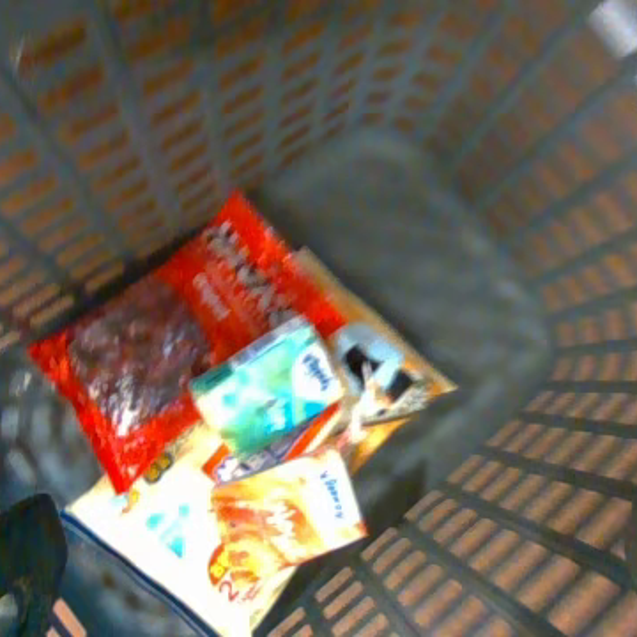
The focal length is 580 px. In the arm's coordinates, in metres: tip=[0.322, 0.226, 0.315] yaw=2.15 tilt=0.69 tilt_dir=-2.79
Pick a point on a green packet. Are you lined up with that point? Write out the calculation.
Green packet: pixel (271, 388)
Going straight down, the gripper lands at: (266, 466)
Gap right in the image ~ -0.001 m
Gap up in the image ~ 0.042 m
Image right, in the arm's axes = (cos(yaw), sin(yaw)) = (cos(2.15), sin(2.15)) = (-0.547, 0.837)
Image up, in the arm's axes = (-sin(yaw), cos(yaw)) = (-0.837, -0.547)
Move = gap right * image right + gap up * image up = -0.001 * (-0.547, 0.837) + 0.042 * (-0.837, -0.547) = (-0.035, -0.024) m
Target = tip + move = (0.322, 0.226) + (-0.035, -0.024) = (0.287, 0.202) m
Distance to move = sqrt((-0.035)**2 + (-0.024)**2) = 0.042 m
Lined up (within 0.02 m)? 0.042 >= 0.02, so no
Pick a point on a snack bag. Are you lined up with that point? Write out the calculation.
Snack bag: pixel (287, 512)
Going straight down, the gripper lands at: (266, 466)
Gap right in the image ~ 0.013 m
Gap up in the image ~ -0.026 m
Image right, in the arm's axes = (cos(yaw), sin(yaw)) = (cos(2.15), sin(2.15)) = (-0.547, 0.837)
Image up, in the arm's axes = (-sin(yaw), cos(yaw)) = (-0.837, -0.547)
Move = gap right * image right + gap up * image up = 0.013 * (-0.547, 0.837) + (-0.026) * (-0.837, -0.547) = (0.015, 0.025) m
Target = tip + move = (0.322, 0.226) + (0.015, 0.025) = (0.337, 0.251) m
Distance to move = sqrt(0.015**2 + 0.025**2) = 0.029 m
Lined up (within 0.02 m)? 0.029 >= 0.02, so no
